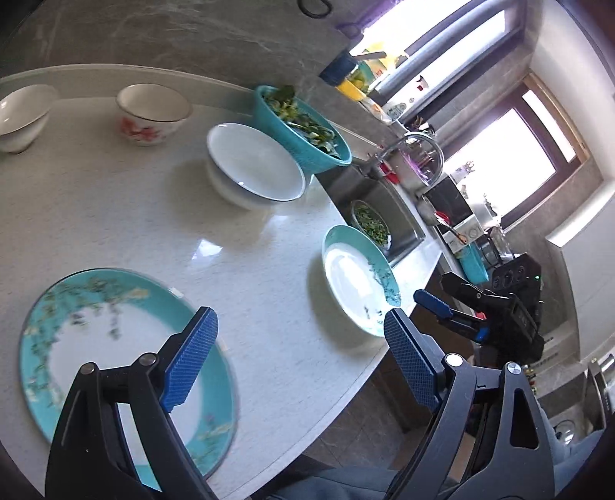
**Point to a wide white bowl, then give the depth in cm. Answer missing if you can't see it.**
[253, 165], 33 centimetres

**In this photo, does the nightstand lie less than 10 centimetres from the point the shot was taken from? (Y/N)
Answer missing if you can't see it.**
missing

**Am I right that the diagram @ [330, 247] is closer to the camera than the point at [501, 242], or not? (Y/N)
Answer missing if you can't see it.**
missing

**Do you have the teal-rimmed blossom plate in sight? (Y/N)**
Y

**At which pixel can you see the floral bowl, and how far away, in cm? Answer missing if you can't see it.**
[152, 114], 24 centimetres

